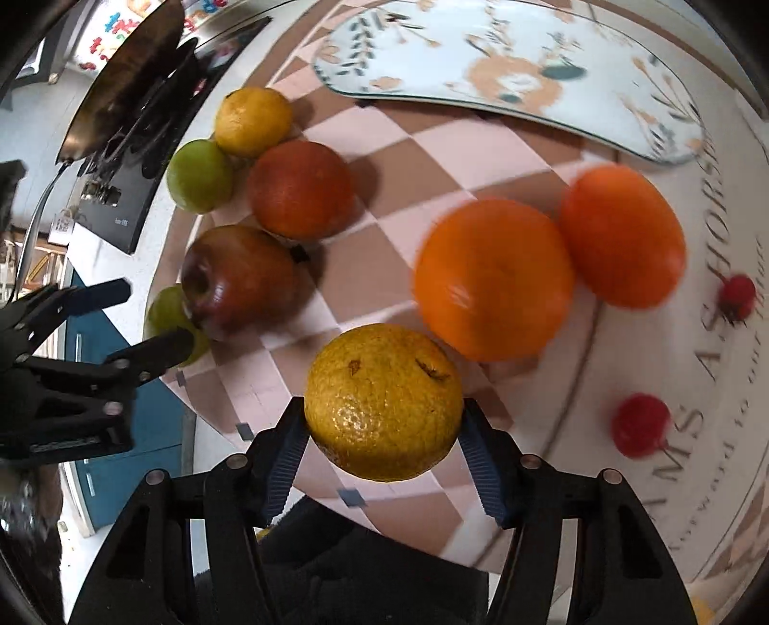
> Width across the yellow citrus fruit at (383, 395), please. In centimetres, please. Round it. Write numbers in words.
Five centimetres.
